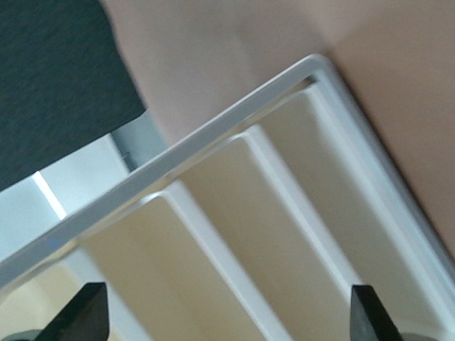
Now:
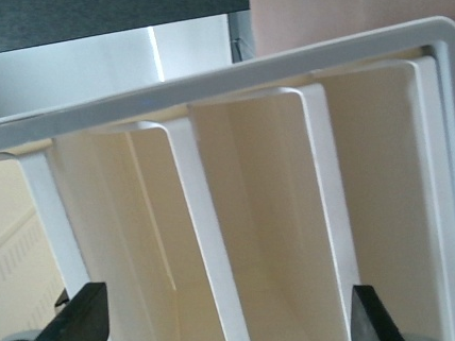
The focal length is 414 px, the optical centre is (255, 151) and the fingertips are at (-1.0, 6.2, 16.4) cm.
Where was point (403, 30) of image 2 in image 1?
[290, 71]
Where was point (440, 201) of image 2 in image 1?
[371, 180]
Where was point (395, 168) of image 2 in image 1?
[326, 170]
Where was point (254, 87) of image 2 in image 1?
[208, 146]
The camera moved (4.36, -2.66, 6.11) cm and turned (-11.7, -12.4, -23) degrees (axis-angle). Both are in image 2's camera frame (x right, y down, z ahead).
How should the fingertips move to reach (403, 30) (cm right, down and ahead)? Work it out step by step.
Same point in image 1: (290, 71)
Lens distortion: small
With the camera's turn undone = (290, 71) rotated by (11.7, 12.4, 23) degrees = (437, 16)
Parallax in x = 437 - 403 = 34 px
Pixels from centre = 437 - 255 = 182 px
Depth = (focal length * move right - pixels from centre * move ahead) / parallax = (414 * 4.36 - 182 * 6.11) / 34 = (1805.04 - 1112.02) / 34 = 693.02 / 34 = 20.4 cm
Right of the camera = (x - centre x) * depth / focal length = (403 - 255) * 20.4 / 414 = 7.3 cm
Down from the camera = (y - centre y) * depth / focal length = (30 - 151) * 20.4 / 414 = -6.0 cm
From the fingertips = (right, down, depth) - fingertips = (7.3, -6.0, 20.4) - (-1.0, 6.2, 16.4) = (8.3, -12.2, 4.0) cm
Between the fingers? no
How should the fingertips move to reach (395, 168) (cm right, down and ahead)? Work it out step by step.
Same point in image 1: (326, 170)
Lens distortion: small
With the camera's turn undone = (326, 170) rotated by (11.7, 12.4, 23) degrees = (425, 132)
Parallax in y = 132 - 168 = -36 px
Pixels from centre = 132 - 151 = -19 px
Depth = (focal length * move down - pixels from centre * move ahead) / parallax = (414 * (-2.66) - (-19) * 6.11) / (-36) = (-1101.24 - (-116.09)) / (-36) = -985.15 / (-36) = 27.4 cm
Right of the camera = (x - centre x) * depth / focal length = (395 - 255) * 27.4 / 414 = 9.3 cm
Down from the camera = (y - centre y) * depth / focal length = (168 - 151) * 27.4 / 414 = 1.1 cm
From the fingertips = (right, down, depth) - fingertips = (9.3, 1.1, 27.4) - (-1.0, 6.2, 16.4) = (10.3, -5.1, 11.0) cm
Between the fingers? no
